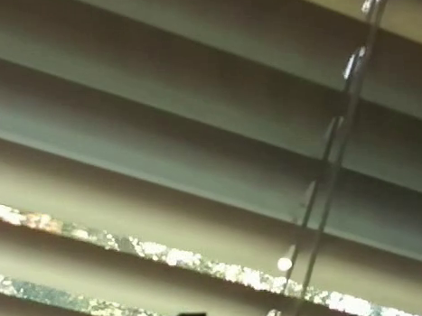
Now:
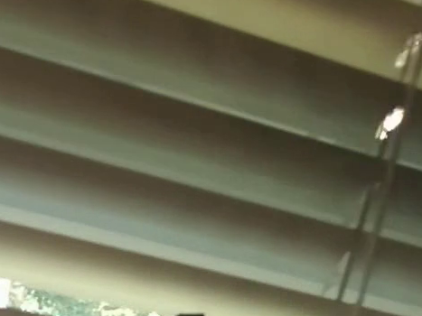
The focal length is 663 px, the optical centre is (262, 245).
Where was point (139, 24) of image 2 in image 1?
out of view
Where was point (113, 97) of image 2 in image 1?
[101, 29]
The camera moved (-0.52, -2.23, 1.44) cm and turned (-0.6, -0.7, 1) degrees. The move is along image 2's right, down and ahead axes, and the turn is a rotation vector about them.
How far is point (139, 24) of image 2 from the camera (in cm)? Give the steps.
Match in image 1: out of view, so can't triangulate
Depth by eye ≈ 16.1 cm
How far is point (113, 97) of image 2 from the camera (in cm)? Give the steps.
Match in image 1: (101, 29)
Lens distortion: small
With the camera's turn undone = (101, 29) rotated by (0.6, 0.7, -1) degrees = (105, 25)
Parallax in y = 25 - 97 = -72 px
Pixels from centre = 25 - 245 = -220 px
Depth = (focal length * move down - pixels from centre * move ahead) / parallax = (663 * (-2.23) - (-220) * 1.44) / (-72) = (-1478.49 - (-316.8)) / (-72) = -1161.69 / (-72) = 16.1 cm
